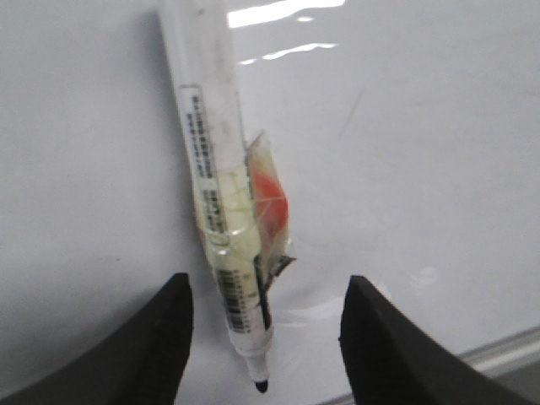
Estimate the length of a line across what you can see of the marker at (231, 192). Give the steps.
Physical span ≈ 1.7 cm
Edge pixels: (194, 199), (252, 189)
Apparent span = √((252 - 194)² + (199 - 189)²) = 59 px
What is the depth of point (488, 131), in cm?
15.6
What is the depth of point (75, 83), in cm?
11.7
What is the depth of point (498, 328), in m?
0.20
